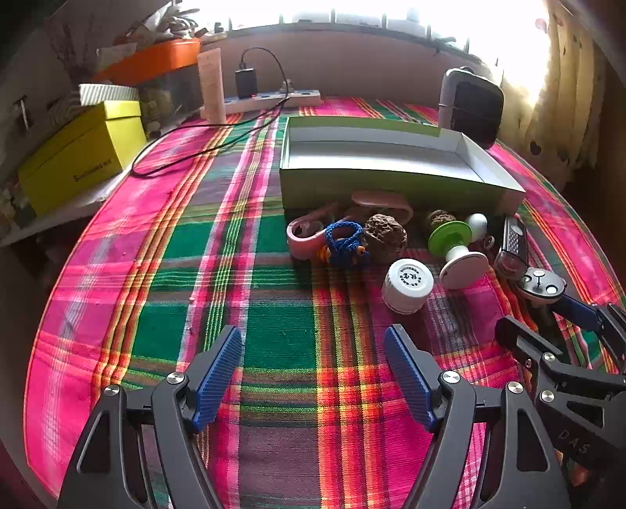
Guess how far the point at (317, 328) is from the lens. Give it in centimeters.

Depth: 12.4 centimeters.

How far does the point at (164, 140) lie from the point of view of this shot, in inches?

Looks like 13.0 inches.

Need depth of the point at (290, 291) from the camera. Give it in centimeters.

Somewhere near 13.8 centimeters.

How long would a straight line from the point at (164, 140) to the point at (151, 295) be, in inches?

Best guess: 13.8 inches.

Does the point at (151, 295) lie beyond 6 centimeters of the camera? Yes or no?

Yes.

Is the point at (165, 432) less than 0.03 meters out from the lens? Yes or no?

No.

